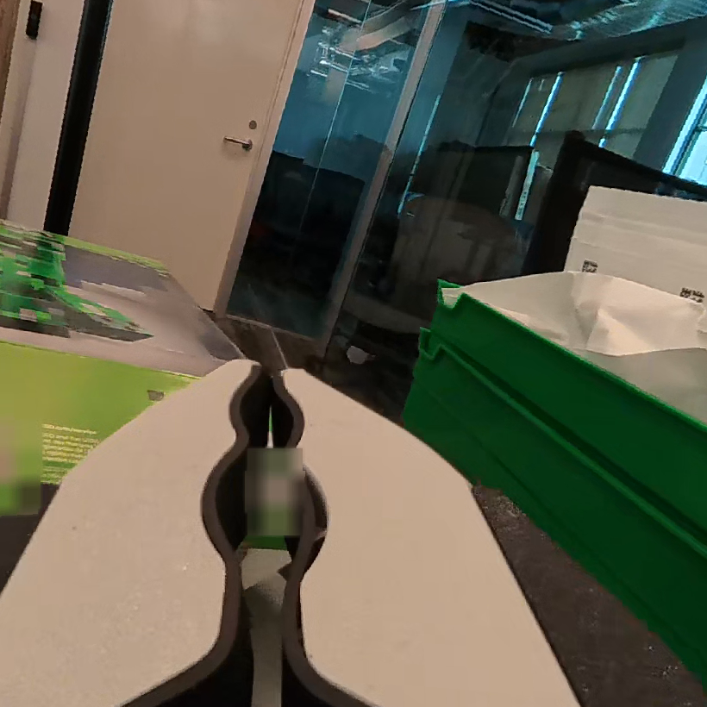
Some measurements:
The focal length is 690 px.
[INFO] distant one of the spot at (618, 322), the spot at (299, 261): the spot at (299, 261)
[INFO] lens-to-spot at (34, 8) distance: 3.2 metres
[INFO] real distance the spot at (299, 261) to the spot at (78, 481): 3.9 metres
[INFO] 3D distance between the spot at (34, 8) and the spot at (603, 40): 4.0 metres
